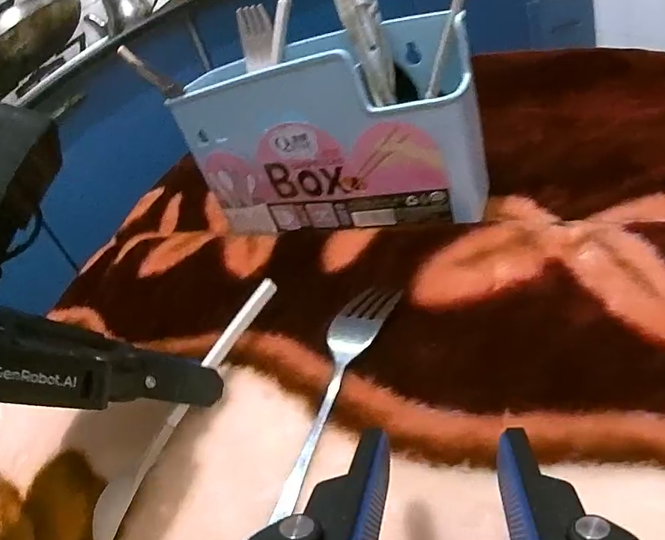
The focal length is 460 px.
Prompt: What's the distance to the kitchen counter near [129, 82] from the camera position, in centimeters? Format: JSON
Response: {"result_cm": 67.5}

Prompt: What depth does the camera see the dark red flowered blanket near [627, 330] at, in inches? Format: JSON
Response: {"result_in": 6.1}

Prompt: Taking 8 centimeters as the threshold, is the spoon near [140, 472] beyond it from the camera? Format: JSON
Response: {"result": true}

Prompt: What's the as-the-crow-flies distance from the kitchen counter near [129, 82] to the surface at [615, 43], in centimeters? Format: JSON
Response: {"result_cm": 141.8}

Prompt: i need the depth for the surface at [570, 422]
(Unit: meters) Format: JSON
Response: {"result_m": 0.139}

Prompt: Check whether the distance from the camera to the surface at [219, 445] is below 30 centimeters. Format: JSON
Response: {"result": true}

